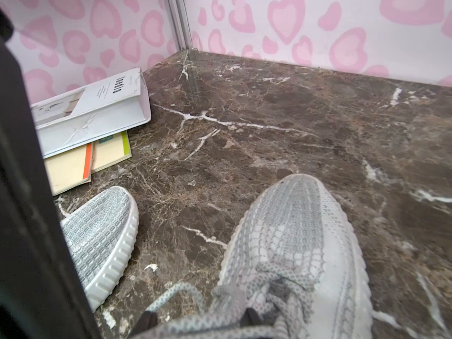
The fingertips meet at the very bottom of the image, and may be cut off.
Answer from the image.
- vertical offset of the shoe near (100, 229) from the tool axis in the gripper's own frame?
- It's 0.038 metres down in the gripper's frame.
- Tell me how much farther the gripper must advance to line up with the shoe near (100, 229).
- I'd say 0.115 metres.
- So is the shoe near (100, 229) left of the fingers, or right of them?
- Left, no doubt.
